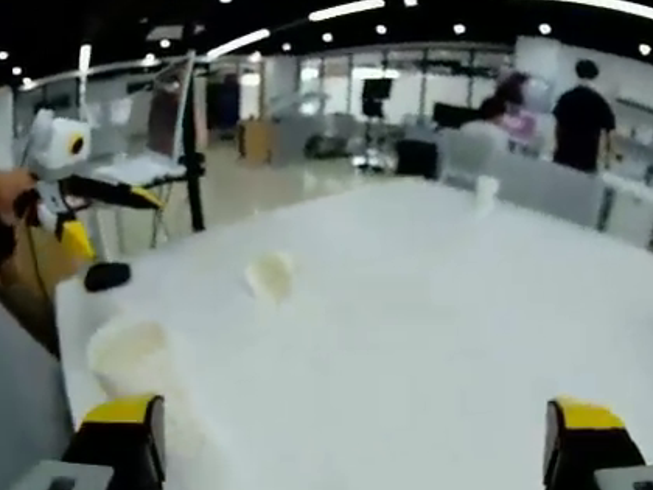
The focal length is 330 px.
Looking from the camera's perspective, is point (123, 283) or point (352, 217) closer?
point (123, 283)

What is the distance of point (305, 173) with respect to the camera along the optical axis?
5.00 m

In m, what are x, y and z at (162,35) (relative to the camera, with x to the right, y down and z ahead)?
(-2.962, -3.721, 4.408)

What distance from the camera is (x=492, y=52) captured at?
4.57 metres

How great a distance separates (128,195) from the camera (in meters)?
0.40

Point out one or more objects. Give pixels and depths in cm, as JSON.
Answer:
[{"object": "tipped cup", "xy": [271, 277], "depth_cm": 49.8}]

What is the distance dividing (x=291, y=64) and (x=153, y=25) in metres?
2.90

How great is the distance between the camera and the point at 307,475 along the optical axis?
0.23 m

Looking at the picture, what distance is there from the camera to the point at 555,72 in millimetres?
3694

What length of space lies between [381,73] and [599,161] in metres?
5.08

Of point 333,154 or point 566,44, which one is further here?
point 333,154

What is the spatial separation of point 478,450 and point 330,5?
220.99 inches

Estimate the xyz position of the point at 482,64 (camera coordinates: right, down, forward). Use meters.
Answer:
(2.740, -3.305, 4.790)

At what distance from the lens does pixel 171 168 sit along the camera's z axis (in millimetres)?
623

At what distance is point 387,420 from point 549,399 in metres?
0.19

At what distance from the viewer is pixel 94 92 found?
438.3 cm

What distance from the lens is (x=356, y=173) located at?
504.9cm

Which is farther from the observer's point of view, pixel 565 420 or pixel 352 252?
pixel 352 252
